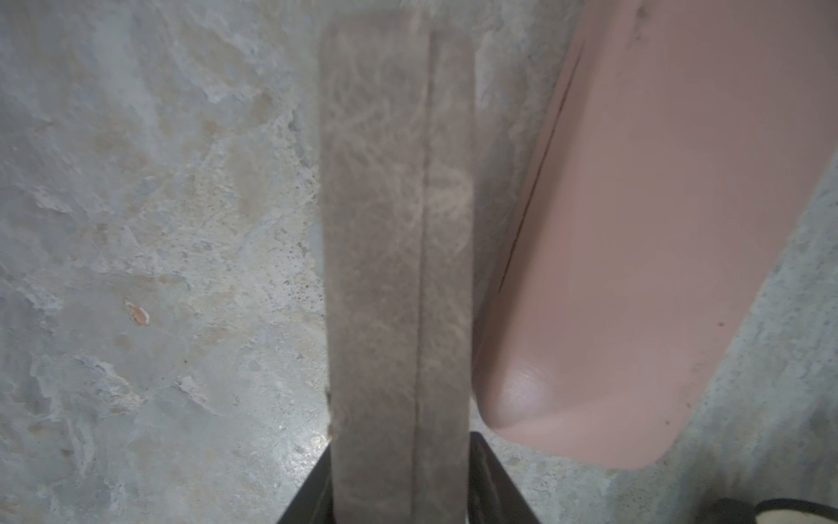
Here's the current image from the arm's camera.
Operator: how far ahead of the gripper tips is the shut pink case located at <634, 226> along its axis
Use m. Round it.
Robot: 0.02 metres
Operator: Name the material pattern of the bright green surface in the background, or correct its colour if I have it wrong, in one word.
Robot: Grey
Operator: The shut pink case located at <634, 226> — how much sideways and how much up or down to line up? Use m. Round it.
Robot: right: 0.07 metres and up: 0.06 metres
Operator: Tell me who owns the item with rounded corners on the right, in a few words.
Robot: Can't tell from the photo.
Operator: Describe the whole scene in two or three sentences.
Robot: A long, greyish-brown block-like object with a lengthwise seam is close to the camera, with dark gripper fingers on either side of its lower end. Behind it is a mottled grey surface with worn patches, and a smooth pink item with rounded corners lies to the right. Part of a dark-rimmed object shows in the bottom right corner.
